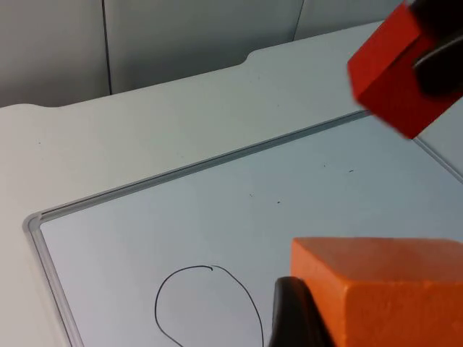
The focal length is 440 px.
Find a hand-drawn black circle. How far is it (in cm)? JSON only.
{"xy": [163, 307], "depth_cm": 47.1}
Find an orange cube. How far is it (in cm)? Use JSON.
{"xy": [383, 277], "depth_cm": 9.3}
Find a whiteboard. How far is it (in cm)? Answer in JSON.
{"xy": [304, 217], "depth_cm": 57.8}
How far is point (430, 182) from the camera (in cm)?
65.6
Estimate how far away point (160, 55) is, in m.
0.786
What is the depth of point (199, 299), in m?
0.482
